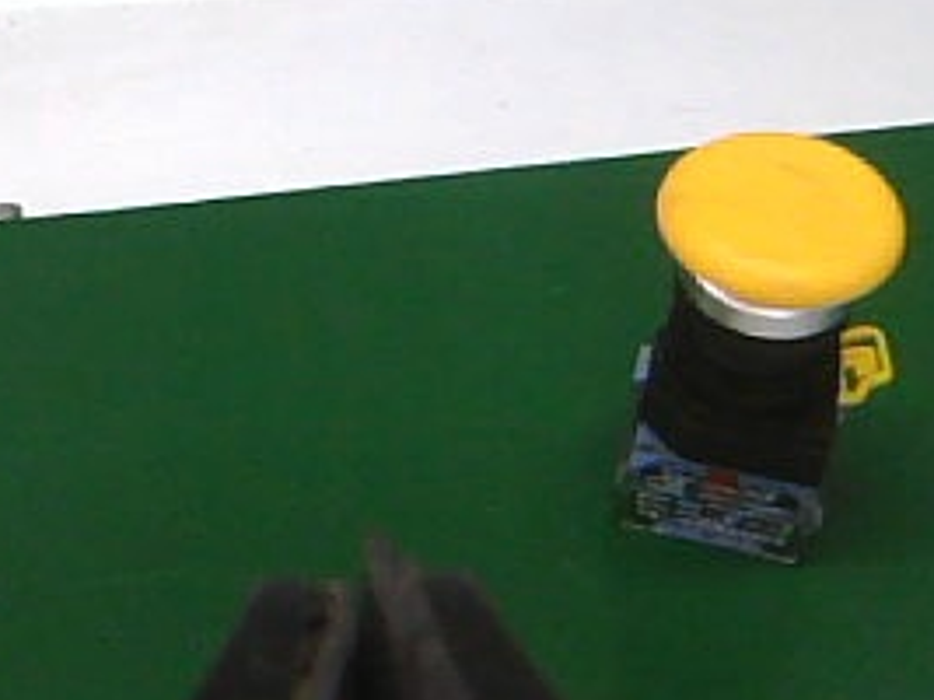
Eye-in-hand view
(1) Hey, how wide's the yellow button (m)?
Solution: Just about 0.039 m.
